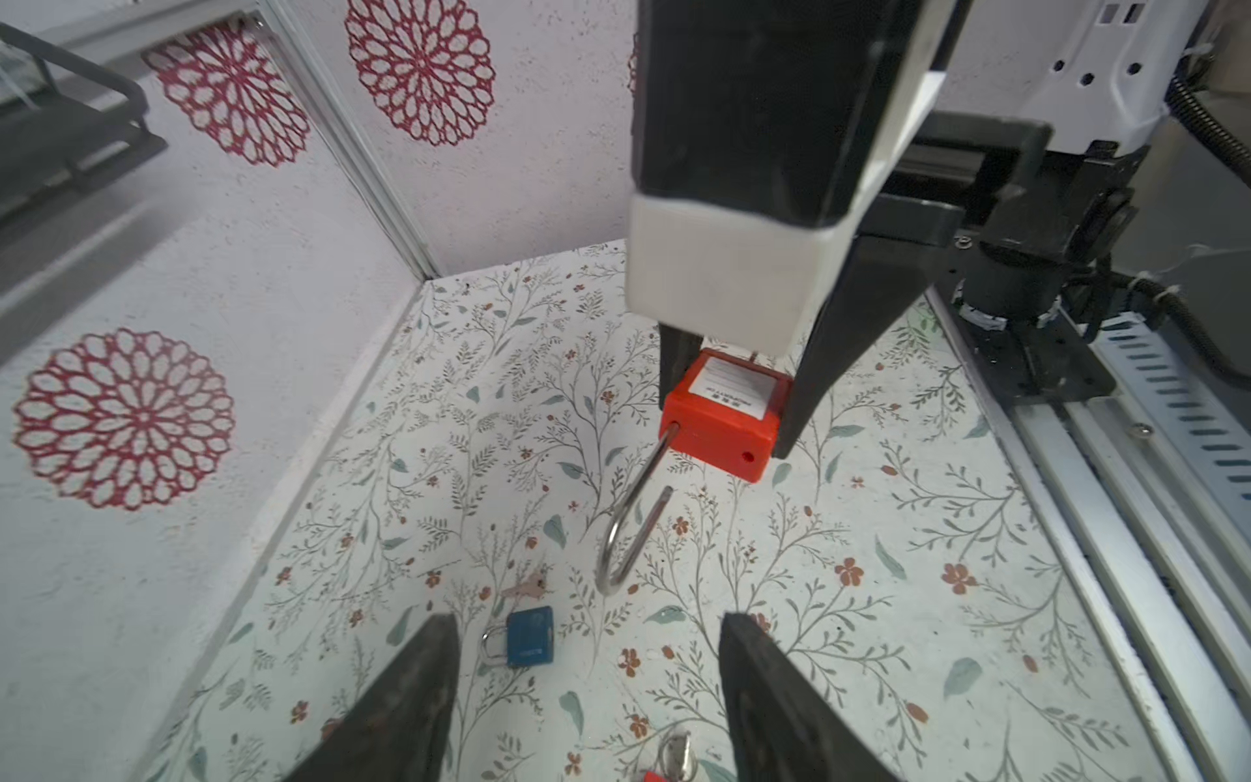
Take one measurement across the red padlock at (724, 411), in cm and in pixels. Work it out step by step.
Real size ≈ 3.7 cm
Edges: (673, 391), (778, 432)
Size in the image = √((778 - 673)² + (432 - 391)²) = 113 px
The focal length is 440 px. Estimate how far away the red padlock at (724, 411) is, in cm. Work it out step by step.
Depth = focal length × real size / size in the image = 440 × 3.7 / 113 = 14.4 cm
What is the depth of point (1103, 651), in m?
0.248
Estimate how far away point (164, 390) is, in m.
0.469
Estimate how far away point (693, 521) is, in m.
0.368
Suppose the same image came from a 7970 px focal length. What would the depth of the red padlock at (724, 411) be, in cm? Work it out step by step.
Depth = focal length × real size / size in the image = 7970 × 3.7 / 113 = 261.0 cm
